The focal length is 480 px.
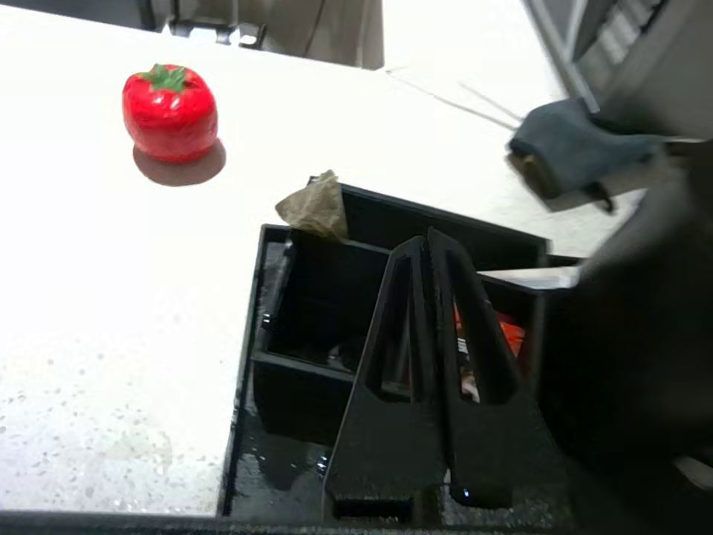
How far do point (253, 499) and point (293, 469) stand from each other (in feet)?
0.09

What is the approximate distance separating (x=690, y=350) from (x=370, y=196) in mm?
194

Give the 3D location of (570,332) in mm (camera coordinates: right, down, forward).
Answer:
(129, 39, 280)

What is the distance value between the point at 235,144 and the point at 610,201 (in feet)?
1.23

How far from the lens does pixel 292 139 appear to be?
17.75 inches

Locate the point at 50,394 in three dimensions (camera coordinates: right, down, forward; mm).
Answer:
(-179, 75, 288)

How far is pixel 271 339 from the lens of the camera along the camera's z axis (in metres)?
0.26

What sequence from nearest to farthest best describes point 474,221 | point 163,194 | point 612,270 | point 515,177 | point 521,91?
1. point 612,270
2. point 474,221
3. point 163,194
4. point 515,177
5. point 521,91

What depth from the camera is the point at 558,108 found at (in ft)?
1.60

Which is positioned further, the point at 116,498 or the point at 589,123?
the point at 589,123

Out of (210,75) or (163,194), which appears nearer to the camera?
(163,194)

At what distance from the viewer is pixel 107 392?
0.958 feet

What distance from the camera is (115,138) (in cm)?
41.9

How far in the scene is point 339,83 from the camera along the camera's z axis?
0.52 meters

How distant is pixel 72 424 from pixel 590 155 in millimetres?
461

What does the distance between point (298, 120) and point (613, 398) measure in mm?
363

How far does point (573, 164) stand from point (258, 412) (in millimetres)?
355

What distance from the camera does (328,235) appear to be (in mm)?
280

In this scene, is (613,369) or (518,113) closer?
(613,369)

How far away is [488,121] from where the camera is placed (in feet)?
1.68

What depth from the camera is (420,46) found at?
58.8 cm

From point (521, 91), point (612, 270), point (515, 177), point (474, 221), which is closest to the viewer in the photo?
point (612, 270)

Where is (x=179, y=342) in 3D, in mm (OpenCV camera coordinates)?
(-115, 49, 316)
